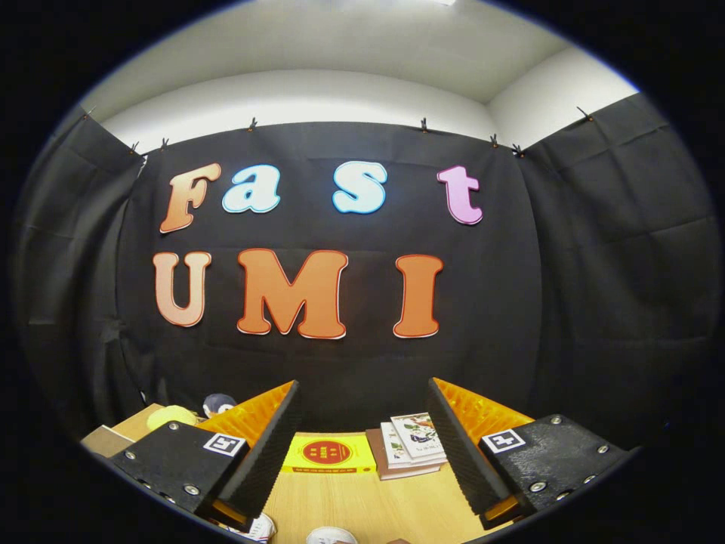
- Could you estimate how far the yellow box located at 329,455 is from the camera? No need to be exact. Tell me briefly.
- The camera sees the yellow box located at 329,455 at a depth of 46 centimeters.
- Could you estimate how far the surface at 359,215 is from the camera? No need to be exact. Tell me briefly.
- The camera sees the surface at 359,215 at a depth of 82 centimeters.
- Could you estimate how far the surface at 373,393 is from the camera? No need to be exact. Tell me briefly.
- The camera sees the surface at 373,393 at a depth of 72 centimeters.
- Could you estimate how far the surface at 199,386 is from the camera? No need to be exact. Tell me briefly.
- The camera sees the surface at 199,386 at a depth of 70 centimeters.
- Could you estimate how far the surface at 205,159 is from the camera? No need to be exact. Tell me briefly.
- The camera sees the surface at 205,159 at a depth of 84 centimeters.
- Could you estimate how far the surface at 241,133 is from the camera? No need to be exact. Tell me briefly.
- The camera sees the surface at 241,133 at a depth of 87 centimeters.
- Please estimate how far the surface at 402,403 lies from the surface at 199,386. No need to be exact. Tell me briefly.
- The distance from the surface at 402,403 to the surface at 199,386 is 76 centimeters.
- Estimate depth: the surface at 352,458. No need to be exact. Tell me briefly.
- The surface at 352,458 appears at a camera distance of 45 centimeters.
